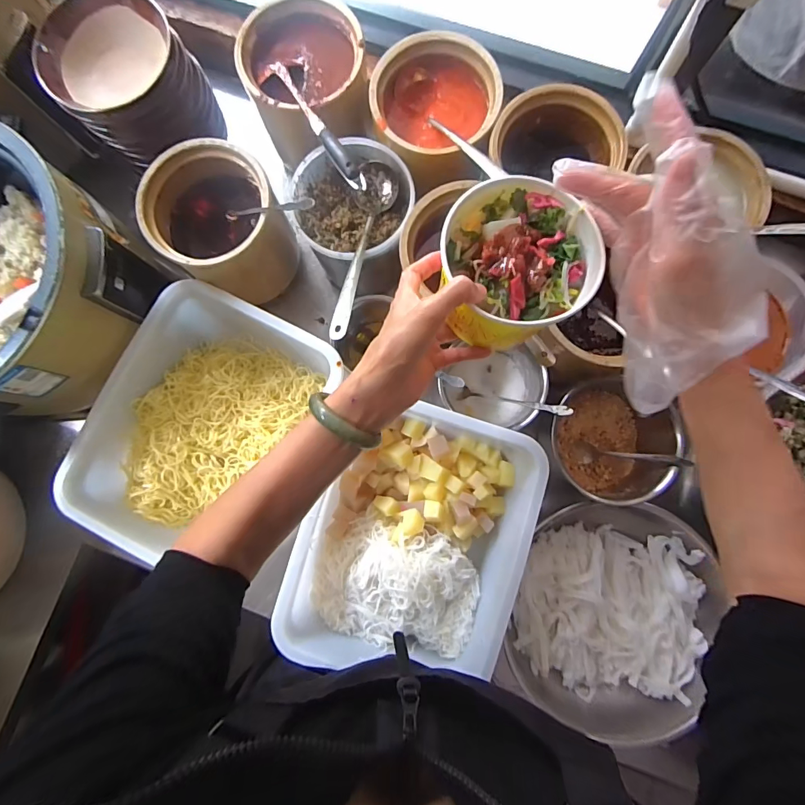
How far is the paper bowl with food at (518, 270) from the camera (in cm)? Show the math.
Opposite edges: (509, 175), (509, 349)
True size across the line of sight ≈ 14.7 cm
Apparent size = 349 − 175 = 174 px
Focal length ≈ 420 px
Distance from the camera = focal length × true size ÷ apparent size = 420 × 14.7 ÷ 174 = 35.5 cm
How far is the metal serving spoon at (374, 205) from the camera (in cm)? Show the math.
Opposite edges: (389, 170), (328, 335)
True size across the line of sight ≈ 20.7 cm
Apparent size = √((389 − 328)² + (335 − 170)²) = 176 px
Distance from the camera = focal length × true size ÷ apparent size = 420 × 20.7 ÷ 176 = 49.4 cm
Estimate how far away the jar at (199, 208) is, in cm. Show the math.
Opposite edges: (146, 169), (298, 271)
True size across the line of sight ≈ 25.3 cm
Apparent size = √((298 − 146)² + (271 − 169)²) = 183 px
Distance from the camera = focal length × true size ÷ apparent size = 420 × 25.3 ÷ 183 = 58.1 cm
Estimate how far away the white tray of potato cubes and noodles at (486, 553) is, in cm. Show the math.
Opposite edges: (425, 401), (345, 668)
True size across the line of sight ≈ 35.8 cm
Apparent size = √((425 − 345)² + (668 − 401)²) = 279 px
Distance from the camera = focal length × true size ÷ apparent size = 420 × 35.8 ÷ 279 = 53.9 cm
